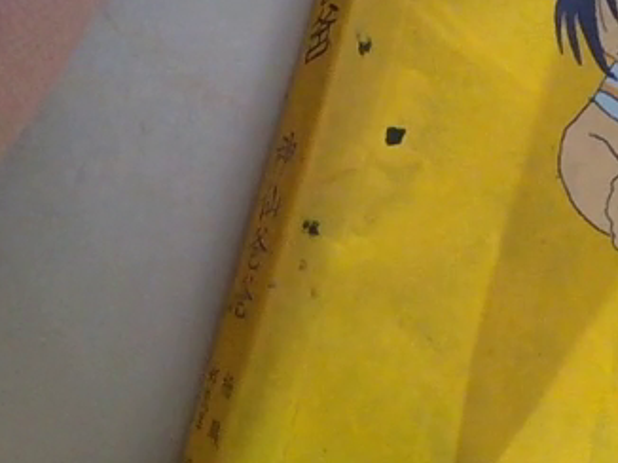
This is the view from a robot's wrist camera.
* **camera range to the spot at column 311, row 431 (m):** 0.09
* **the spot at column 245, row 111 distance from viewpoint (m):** 0.09
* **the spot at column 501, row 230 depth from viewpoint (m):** 0.10
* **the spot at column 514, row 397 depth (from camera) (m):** 0.10
